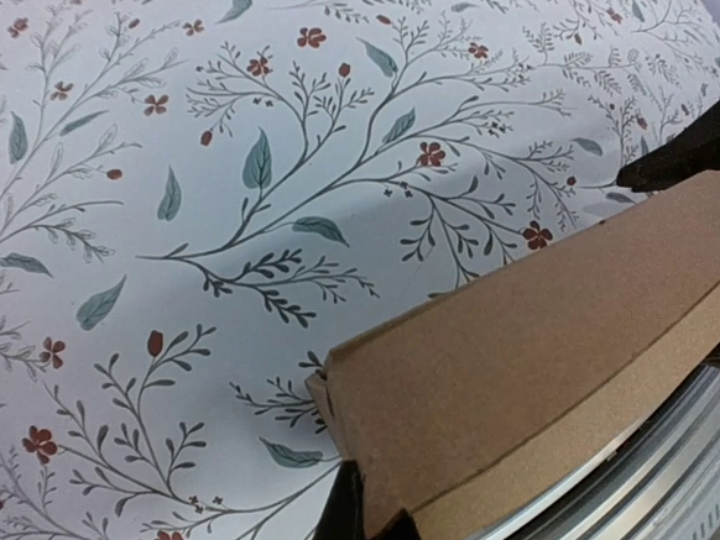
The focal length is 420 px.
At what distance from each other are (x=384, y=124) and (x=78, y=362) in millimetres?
192

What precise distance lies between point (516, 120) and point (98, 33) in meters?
0.26

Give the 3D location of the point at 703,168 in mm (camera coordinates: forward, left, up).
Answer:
(179, -194, 56)

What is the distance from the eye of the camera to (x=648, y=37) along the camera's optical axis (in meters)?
0.29

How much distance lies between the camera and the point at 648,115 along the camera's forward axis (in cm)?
26.2

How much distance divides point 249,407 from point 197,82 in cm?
16.4

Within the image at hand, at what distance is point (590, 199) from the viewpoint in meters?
0.23

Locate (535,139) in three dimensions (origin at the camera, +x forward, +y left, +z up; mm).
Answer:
(230, -105, 79)

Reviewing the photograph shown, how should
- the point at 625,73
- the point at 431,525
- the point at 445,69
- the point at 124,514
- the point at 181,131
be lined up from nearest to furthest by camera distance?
the point at 431,525, the point at 124,514, the point at 181,131, the point at 445,69, the point at 625,73

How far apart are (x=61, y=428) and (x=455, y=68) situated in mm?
287

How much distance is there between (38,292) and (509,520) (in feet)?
0.89

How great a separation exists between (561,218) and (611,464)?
0.518ft

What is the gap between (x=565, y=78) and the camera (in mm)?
247

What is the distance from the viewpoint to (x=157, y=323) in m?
0.17

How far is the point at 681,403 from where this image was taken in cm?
22.6

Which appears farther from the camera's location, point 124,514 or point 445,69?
point 445,69

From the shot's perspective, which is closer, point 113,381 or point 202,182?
point 113,381

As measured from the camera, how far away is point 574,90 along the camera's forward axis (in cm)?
24.7

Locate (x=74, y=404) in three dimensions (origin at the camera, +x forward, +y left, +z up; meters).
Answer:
(0.158, 0.132, -0.063)

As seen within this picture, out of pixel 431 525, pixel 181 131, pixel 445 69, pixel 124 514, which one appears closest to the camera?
pixel 431 525

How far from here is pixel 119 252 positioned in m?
0.17

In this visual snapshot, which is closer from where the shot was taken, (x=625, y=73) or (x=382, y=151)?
(x=382, y=151)

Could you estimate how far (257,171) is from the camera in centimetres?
19.4
